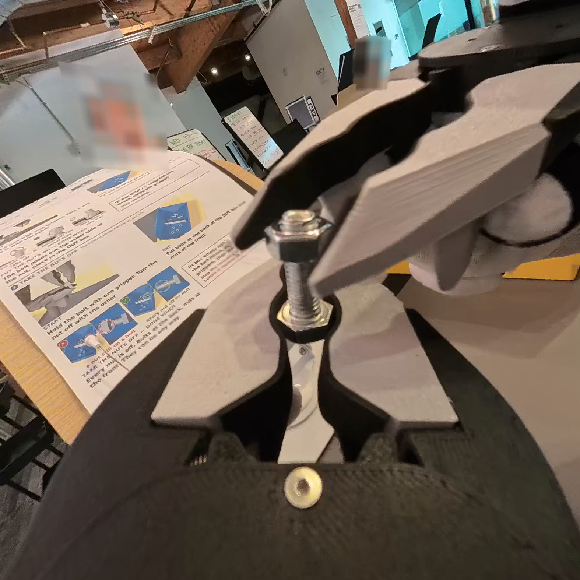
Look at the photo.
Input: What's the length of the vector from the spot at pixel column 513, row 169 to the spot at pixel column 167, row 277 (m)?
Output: ~0.326 m.
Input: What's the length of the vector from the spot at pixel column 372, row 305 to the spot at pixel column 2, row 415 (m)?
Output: ~2.098 m.
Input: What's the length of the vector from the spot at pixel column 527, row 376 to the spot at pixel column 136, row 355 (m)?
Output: ~0.372 m.
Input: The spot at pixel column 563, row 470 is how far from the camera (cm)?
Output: ~21.4 cm.
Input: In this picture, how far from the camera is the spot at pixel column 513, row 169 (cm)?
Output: ~6.6 cm.
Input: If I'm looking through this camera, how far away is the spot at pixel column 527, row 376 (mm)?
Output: ~276 mm.
